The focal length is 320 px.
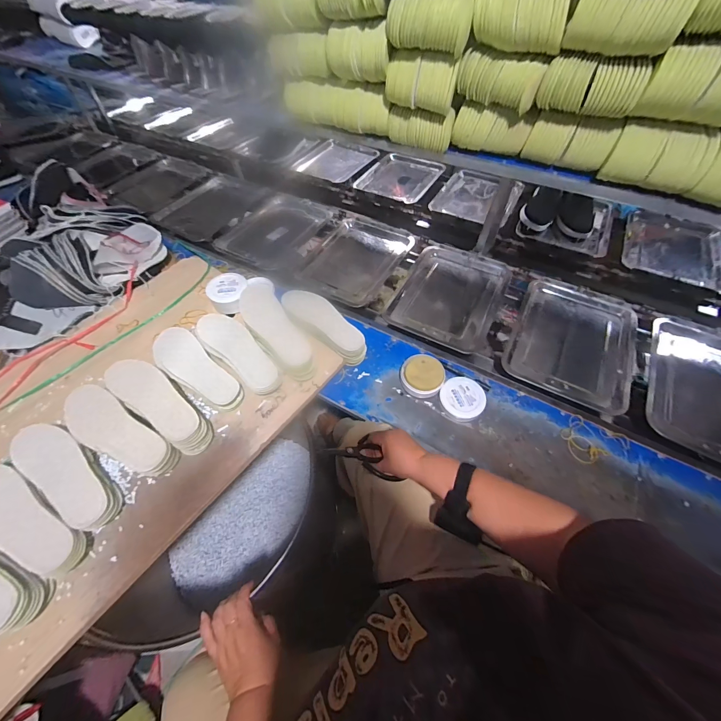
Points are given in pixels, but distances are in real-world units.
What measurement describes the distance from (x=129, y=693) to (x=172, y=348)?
3.079 ft

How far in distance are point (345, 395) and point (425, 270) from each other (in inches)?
18.62

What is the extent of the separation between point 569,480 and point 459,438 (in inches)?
8.80

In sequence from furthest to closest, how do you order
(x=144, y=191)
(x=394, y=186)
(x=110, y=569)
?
(x=144, y=191), (x=394, y=186), (x=110, y=569)

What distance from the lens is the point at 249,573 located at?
820 mm

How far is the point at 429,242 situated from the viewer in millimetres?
1002

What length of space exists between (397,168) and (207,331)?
1.100 meters

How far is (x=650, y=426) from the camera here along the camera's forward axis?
666 millimetres

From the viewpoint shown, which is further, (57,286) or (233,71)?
(233,71)

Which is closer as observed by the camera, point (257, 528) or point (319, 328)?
point (319, 328)

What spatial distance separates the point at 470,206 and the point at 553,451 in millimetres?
841

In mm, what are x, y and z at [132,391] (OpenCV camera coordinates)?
(-451, 61, 625)

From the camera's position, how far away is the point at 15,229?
3.081 ft

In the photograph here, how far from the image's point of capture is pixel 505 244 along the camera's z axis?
40.49 inches

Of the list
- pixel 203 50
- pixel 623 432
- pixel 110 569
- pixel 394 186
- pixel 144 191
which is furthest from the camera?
pixel 144 191

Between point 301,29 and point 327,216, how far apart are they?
0.486m

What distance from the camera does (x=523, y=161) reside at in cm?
60.9

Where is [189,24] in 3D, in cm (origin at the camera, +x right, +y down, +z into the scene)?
(-43.8, -86.0, 81.0)

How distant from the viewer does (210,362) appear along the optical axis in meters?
0.691

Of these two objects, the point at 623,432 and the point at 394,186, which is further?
the point at 394,186

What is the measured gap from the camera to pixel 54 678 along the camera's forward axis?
0.687m

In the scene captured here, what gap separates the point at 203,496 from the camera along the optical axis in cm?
60.2

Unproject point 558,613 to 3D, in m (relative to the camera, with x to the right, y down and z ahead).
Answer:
(0.138, 0.177, 0.221)
